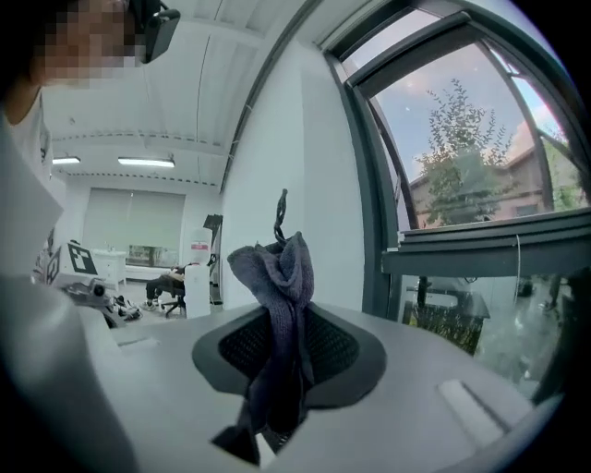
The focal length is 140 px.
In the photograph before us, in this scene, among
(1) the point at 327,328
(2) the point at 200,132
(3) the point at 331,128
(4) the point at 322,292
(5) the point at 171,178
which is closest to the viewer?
(1) the point at 327,328

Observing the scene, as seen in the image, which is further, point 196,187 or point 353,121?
point 196,187

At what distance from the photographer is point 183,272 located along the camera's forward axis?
1.767 meters

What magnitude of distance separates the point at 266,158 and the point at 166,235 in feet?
14.257

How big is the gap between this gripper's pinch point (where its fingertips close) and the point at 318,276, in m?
0.205

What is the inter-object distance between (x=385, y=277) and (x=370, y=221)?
0.663 ft

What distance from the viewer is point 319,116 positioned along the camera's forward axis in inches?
14.51

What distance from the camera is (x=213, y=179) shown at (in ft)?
11.571

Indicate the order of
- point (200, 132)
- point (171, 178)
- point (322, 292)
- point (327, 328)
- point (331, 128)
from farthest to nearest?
point (171, 178) → point (200, 132) → point (331, 128) → point (322, 292) → point (327, 328)

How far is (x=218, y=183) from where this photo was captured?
11.919ft

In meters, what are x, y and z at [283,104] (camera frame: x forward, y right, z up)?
(0.480, -0.034, 0.555)

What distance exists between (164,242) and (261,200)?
435.8cm

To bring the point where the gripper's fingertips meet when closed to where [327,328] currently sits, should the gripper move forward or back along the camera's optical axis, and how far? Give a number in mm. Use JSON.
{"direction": "back", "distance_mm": 32}

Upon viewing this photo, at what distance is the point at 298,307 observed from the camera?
3.71 inches

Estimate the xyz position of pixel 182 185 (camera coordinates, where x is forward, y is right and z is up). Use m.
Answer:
(3.422, -3.259, 1.417)

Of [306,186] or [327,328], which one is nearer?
[327,328]

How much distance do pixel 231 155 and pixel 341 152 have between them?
8.307 ft

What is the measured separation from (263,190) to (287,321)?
1.802 ft

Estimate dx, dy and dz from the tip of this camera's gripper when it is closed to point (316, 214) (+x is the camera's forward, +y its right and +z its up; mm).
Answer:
(203, 62, 94)

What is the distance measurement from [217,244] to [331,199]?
3284 mm

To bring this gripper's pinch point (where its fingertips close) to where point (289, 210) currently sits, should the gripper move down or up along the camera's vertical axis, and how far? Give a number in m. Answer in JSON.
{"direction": "up", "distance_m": 0.111}

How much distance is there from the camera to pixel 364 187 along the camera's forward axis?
41.1 cm

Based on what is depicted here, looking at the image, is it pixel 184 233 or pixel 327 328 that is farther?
pixel 184 233

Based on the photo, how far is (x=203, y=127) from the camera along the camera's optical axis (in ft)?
5.627

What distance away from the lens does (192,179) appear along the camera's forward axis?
3390 millimetres

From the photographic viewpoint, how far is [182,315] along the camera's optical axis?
1.842 meters

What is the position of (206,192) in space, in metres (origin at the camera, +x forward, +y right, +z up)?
(3.753, -2.576, 1.212)
